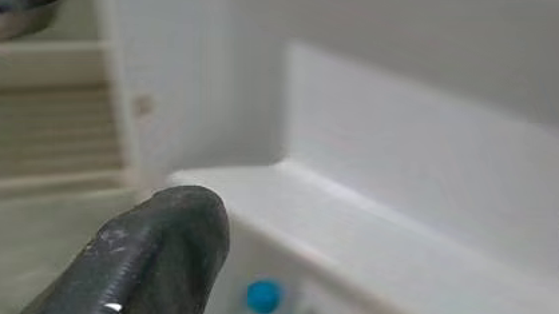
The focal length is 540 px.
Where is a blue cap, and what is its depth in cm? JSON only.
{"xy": [264, 293], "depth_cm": 46.2}
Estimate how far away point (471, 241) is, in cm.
34.1
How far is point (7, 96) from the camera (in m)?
0.824
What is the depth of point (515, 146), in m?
0.294
